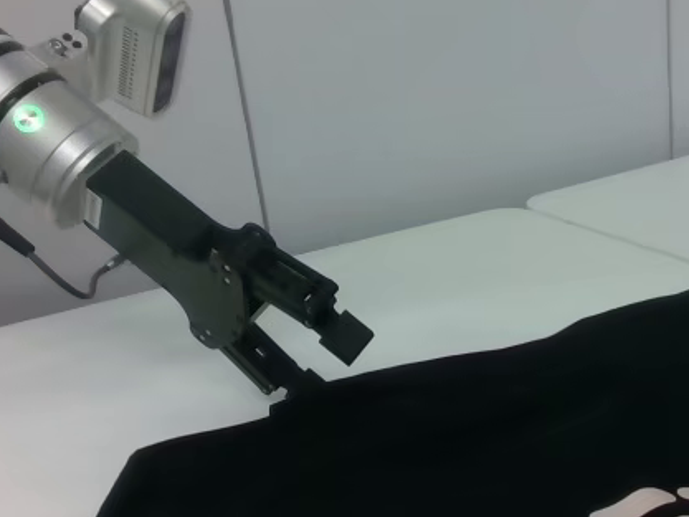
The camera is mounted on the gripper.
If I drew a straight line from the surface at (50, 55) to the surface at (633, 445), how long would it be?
Approximately 339 mm
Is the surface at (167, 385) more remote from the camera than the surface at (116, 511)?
Yes
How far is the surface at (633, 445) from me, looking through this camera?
Approximately 417 mm
